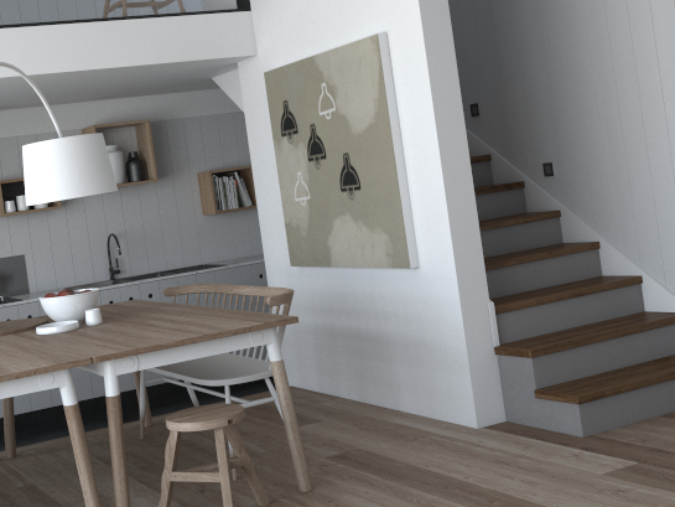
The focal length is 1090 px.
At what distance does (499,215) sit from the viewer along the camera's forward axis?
22.1 feet

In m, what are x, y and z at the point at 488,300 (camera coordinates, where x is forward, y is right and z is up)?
(5.61, 0.74, -0.23)

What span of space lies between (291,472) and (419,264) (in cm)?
131

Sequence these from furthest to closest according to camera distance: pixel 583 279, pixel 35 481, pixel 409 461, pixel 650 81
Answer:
pixel 583 279, pixel 650 81, pixel 35 481, pixel 409 461

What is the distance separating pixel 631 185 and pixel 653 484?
2125 millimetres

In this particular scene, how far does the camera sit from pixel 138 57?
6.52 metres

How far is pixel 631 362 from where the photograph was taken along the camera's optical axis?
5727 millimetres

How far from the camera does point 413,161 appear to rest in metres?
5.67

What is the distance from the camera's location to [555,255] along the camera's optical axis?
244 inches

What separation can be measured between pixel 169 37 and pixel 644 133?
2795 millimetres

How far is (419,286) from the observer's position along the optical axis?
5799 mm

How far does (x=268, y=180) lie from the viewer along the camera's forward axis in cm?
707

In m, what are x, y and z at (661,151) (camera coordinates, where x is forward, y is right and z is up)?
(5.89, 1.66, 0.53)

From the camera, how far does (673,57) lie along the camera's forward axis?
573 centimetres

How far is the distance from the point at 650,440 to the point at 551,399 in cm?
48

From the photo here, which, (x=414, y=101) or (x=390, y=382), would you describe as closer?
(x=414, y=101)

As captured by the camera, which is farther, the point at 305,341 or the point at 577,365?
the point at 305,341

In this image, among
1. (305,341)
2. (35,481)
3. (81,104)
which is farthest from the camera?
(81,104)

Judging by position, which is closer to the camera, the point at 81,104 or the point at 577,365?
the point at 577,365

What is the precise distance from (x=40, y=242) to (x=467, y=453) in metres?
4.21

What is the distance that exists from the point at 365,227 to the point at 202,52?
5.39 ft

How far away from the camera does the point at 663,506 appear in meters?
4.16

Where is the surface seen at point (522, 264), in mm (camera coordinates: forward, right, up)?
(6093, 981, -54)
